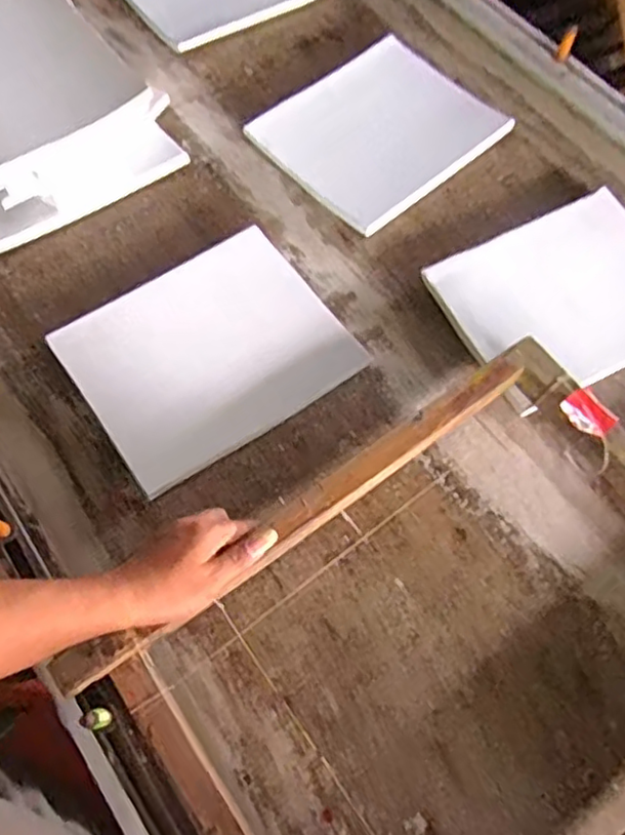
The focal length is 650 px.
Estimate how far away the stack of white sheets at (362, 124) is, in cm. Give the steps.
Edges: (244, 133), (514, 121)
Physical size ≈ 34.9 cm
Size in pixels = √((514 - 244)² + (133 - 121)²) = 270 px
Depth = focal length · physical size / size in pixels = 650 · 34.9 / 270 = 84.0 cm
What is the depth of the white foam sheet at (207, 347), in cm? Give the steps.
Edges: (97, 418), (314, 291)
Physical size ≈ 27.4 cm
Size in pixels = √((314 - 97)² + (418 - 291)²) = 251 px
Depth = focal length · physical size / size in pixels = 650 · 27.4 / 251 = 71.0 cm
